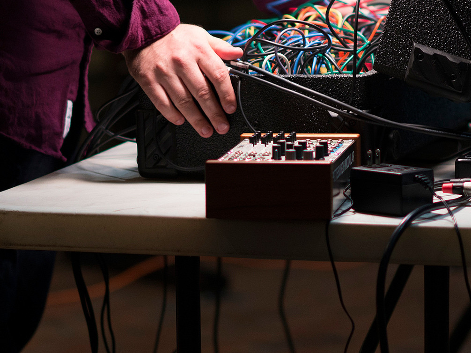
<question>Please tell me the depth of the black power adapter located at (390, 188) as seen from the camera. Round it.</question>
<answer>I'd estimate 5 ft.</answer>
